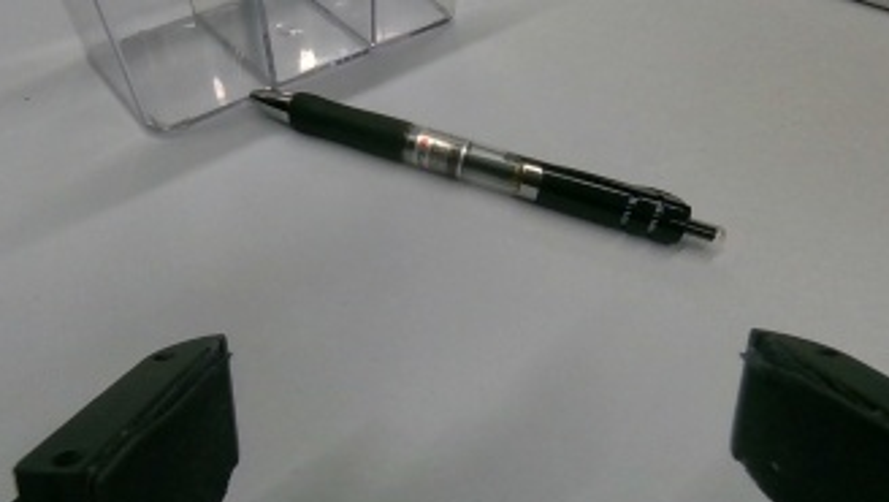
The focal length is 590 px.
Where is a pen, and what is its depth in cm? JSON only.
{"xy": [616, 204], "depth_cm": 16.8}
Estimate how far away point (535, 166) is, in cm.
17.3
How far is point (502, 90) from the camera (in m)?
0.210
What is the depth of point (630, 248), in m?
0.170
